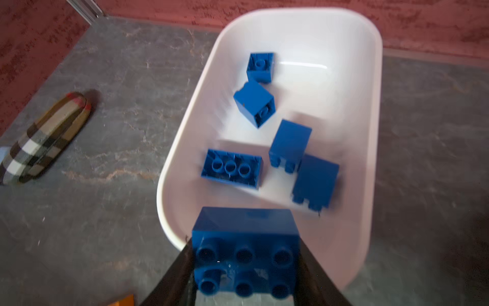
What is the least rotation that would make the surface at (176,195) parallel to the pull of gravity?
14 degrees.
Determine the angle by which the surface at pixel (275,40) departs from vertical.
10 degrees.
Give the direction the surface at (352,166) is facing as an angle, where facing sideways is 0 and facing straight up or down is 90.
7 degrees.
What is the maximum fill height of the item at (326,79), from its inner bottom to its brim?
6.3cm.
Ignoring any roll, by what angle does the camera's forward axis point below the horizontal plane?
67 degrees.
